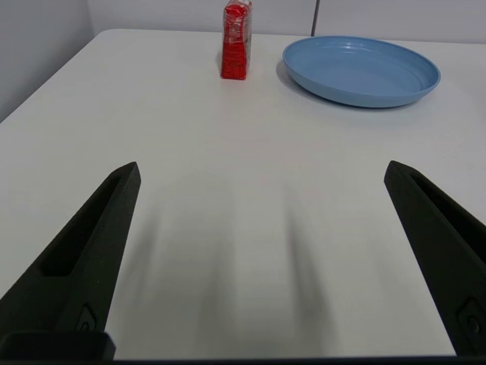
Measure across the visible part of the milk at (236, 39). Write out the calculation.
Actual size ≈ 3.5 cm
Endpoints: (223, 39), (250, 40)
Size in the image = sqrt((250 - 223)^2 + (40 - 39)^2) = 27 px
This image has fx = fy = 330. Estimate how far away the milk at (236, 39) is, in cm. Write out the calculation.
Distance = focal length * actual size / size in the image = 330 * 3.5 / 27 = 42.8 cm
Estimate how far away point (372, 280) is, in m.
0.210
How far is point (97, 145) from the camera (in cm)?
31.0
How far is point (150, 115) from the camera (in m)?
0.356
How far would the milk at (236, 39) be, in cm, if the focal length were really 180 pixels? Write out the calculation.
Distance = focal length * actual size / size in the image = 180 * 3.5 / 27 = 23.3 cm
